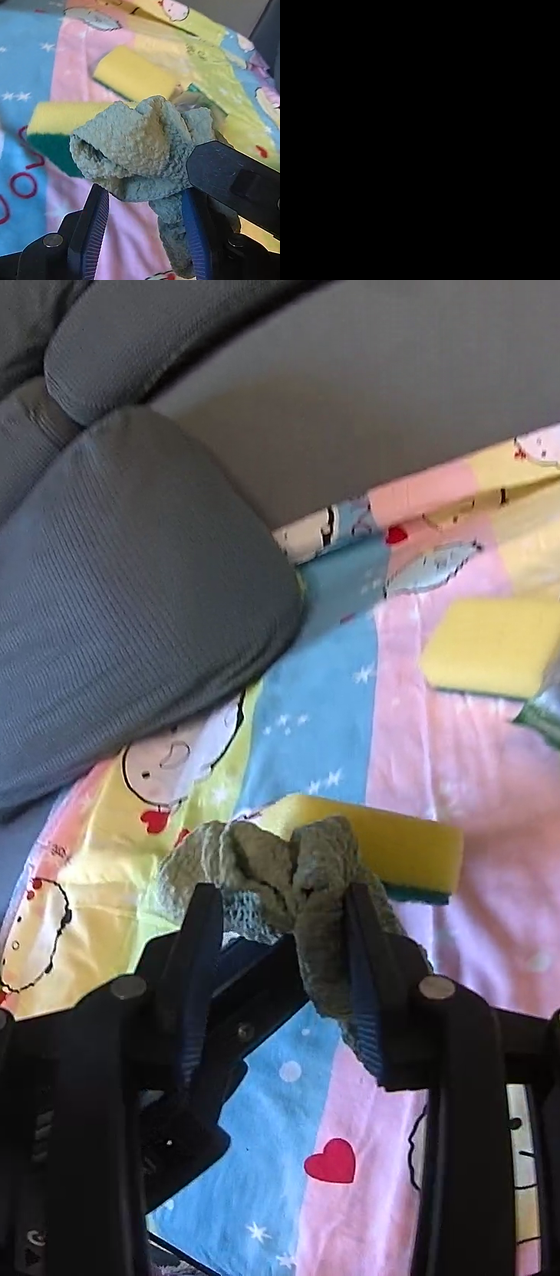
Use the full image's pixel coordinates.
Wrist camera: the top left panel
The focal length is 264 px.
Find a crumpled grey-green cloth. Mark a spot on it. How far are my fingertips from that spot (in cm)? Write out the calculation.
Where the fingertips would meet: at (145, 192), depth ≈ 13.1 cm
Crumpled grey-green cloth: at (136, 147), depth ≈ 9.7 cm
Ahead = object depth - fingertip depth = 9.7 - 13.1 = -3.4 cm
Right of the fingertips ≈ -0.3 cm
Down from the fingertips ≈ -2.6 cm
Straight-line distance = √(ahead² + right² + down²) = √((-3.4)² + (-0.3)² + (-2.6)²) = 4.3 cm
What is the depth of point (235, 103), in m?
0.446
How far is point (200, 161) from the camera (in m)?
0.091
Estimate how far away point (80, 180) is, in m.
0.214
